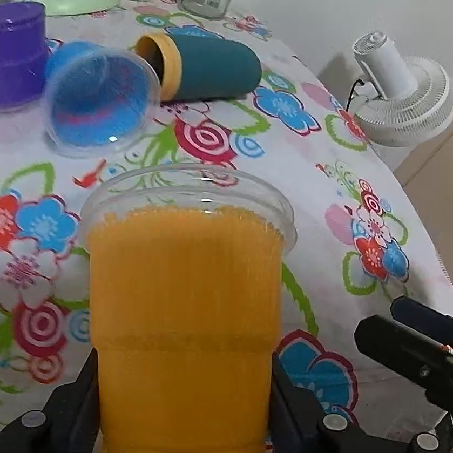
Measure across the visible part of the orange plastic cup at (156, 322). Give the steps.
True size ≈ 5.5 cm
Edges: (90, 327), (280, 313)
Size in the image = √((280 - 90)² + (327 - 313)²) = 191 px
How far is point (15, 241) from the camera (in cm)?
17.0
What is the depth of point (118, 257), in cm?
8.7
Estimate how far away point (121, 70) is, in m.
0.194
